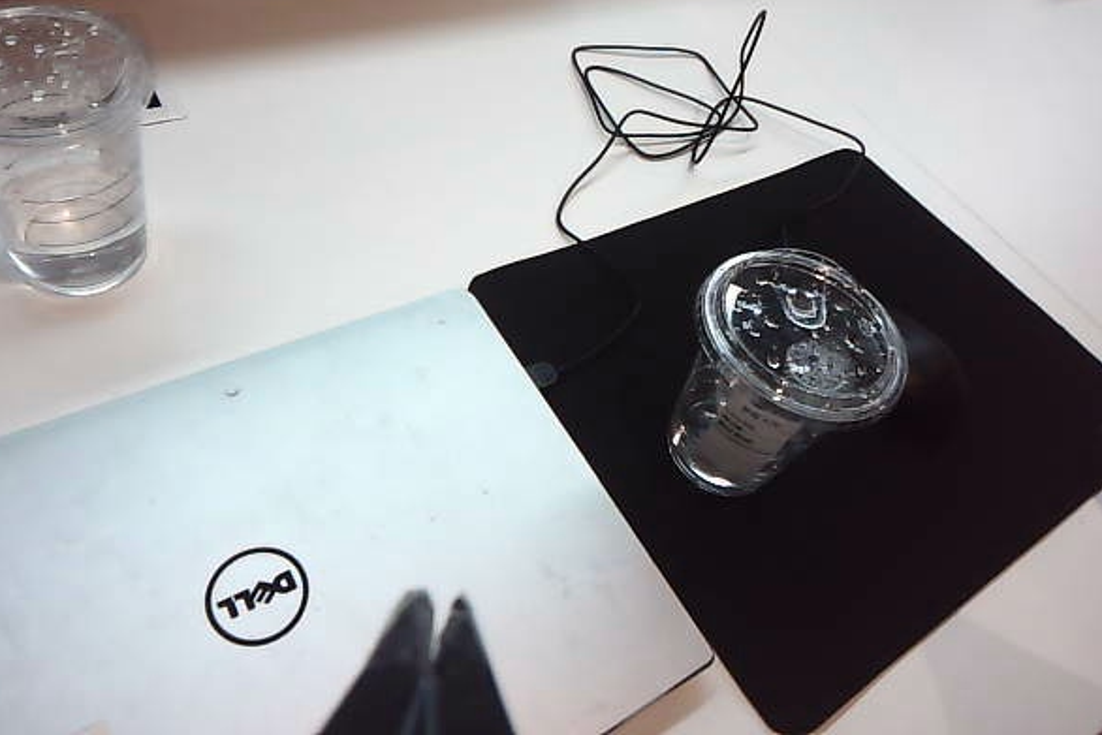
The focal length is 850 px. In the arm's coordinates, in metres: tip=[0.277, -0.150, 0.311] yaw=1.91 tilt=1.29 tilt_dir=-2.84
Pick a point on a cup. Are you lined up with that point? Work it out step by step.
Cup: pixel (36, 91)
Going straight down, the gripper lands: below the picture
Offset right in the picture ≈ -0.187 m
Offset up in the picture ≈ 0.279 m
Picture right, in the arm's axes = (cos(yaw), sin(yaw)) = (cos(1.91), sin(1.91)) = (-0.333, 0.943)
Picture up, in the arm's axes = (-sin(yaw), cos(yaw)) = (-0.943, -0.333)
Move = offset right × picture right + offset up × picture up = -0.187 × (-0.333, 0.943) + 0.279 × (-0.943, -0.333) = (-0.201, -0.269) m
New position = tip + move = (0.277, -0.150) + (-0.201, -0.269) = (0.076, -0.419) m
Length of the move = √((-0.201)² + (-0.269)²) = 0.336 m
Lined up (within 0.02 m)? 0.336 ≥ 0.02, so no
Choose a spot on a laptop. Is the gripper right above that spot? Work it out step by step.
Laptop: pixel (187, 555)
Going straight down, the gripper lands: below the picture
Offset right in the picture ≈ -0.094 m
Offset up in the picture ≈ 0.131 m
Picture right, in the arm's axes = (cos(yaw), sin(yaw)) = (cos(1.91), sin(1.91)) = (-0.333, 0.943)
Picture up, in the arm's axes = (-sin(yaw), cos(yaw)) = (-0.943, -0.333)
Move = offset right × picture right + offset up × picture up = -0.094 × (-0.333, 0.943) + 0.131 × (-0.943, -0.333) = (-0.092, -0.132) m
New position = tip + move = (0.277, -0.150) + (-0.092, -0.132) = (0.185, -0.282) m
Length of the move = √((-0.092)² + (-0.132)²) = 0.161 m
Lined up (within 0.02 m)? 0.161 ≥ 0.02, so no
